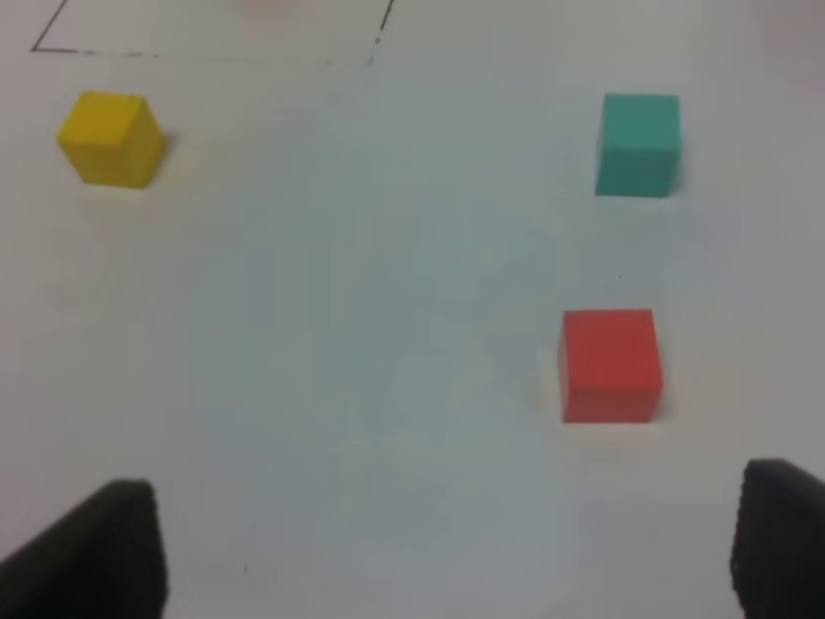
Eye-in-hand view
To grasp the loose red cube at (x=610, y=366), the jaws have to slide right.
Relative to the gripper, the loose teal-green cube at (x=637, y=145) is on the right.
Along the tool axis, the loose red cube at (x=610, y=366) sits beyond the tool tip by 214 mm.
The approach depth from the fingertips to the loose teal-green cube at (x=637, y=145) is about 323 mm.
